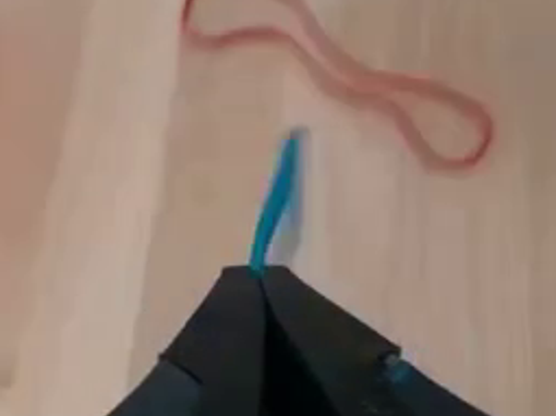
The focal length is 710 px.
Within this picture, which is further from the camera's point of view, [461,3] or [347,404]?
[461,3]

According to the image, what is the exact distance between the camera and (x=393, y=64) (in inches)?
11.44

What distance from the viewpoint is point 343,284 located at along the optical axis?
0.262m

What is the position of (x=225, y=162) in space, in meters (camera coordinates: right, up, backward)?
(-0.022, 0.018, -0.285)

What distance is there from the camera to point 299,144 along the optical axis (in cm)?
28.4

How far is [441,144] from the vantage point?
276 mm

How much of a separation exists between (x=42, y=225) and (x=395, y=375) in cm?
24.1

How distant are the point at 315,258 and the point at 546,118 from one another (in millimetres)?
100

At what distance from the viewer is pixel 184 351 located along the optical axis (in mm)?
76

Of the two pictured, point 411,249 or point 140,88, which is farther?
point 140,88

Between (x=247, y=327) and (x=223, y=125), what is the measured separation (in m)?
0.215

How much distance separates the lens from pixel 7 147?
30.2 centimetres

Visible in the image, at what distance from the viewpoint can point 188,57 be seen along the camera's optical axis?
1.001 feet

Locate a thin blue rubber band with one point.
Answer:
[278,194]

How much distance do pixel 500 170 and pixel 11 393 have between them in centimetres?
20.2

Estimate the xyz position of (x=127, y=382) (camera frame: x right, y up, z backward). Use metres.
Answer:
(-0.056, -0.065, -0.260)

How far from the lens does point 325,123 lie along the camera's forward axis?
28.5 centimetres

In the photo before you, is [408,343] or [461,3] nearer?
[408,343]
